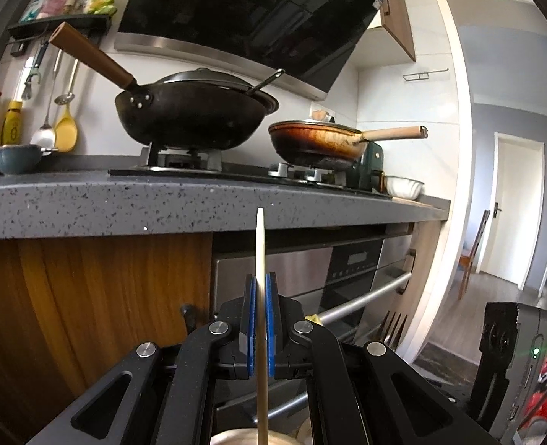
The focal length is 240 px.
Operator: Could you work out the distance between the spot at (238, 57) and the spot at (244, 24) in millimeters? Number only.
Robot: 129
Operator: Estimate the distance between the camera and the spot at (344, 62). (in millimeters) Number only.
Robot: 822
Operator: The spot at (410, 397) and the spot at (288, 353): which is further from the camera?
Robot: spot at (288, 353)
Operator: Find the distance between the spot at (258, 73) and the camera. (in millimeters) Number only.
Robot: 755
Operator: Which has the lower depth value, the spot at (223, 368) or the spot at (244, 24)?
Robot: spot at (223, 368)
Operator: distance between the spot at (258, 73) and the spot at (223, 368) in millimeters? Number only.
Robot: 918
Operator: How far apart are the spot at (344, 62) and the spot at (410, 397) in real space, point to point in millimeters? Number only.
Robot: 1112
